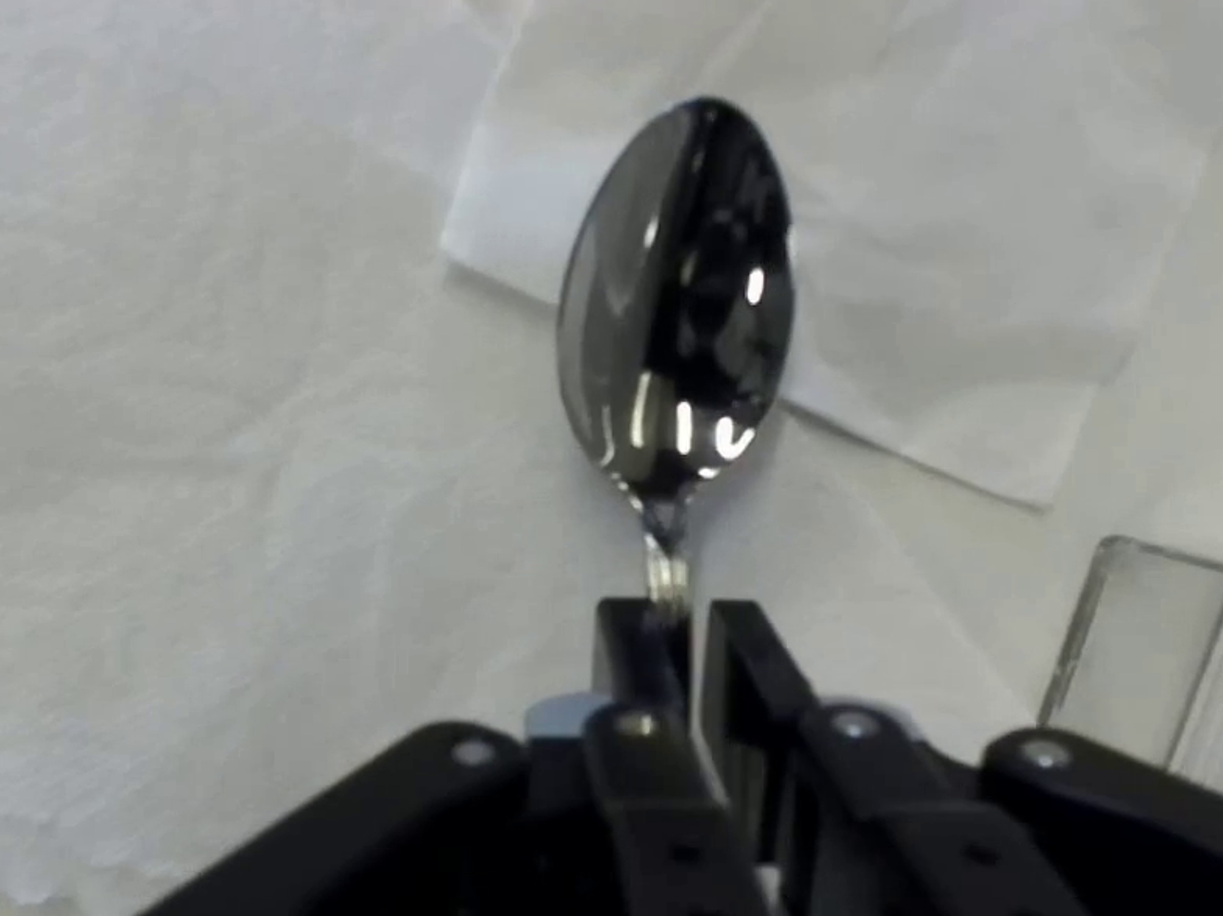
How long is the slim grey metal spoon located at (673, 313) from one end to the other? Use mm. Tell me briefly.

At full length, the slim grey metal spoon located at (673, 313) measures close to 64 millimeters.

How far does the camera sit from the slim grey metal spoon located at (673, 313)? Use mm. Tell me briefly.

The slim grey metal spoon located at (673, 313) is at a depth of 159 millimeters.

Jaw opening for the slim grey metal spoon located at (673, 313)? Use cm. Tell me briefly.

The estimated width of the slim grey metal spoon located at (673, 313) is 3 centimeters.

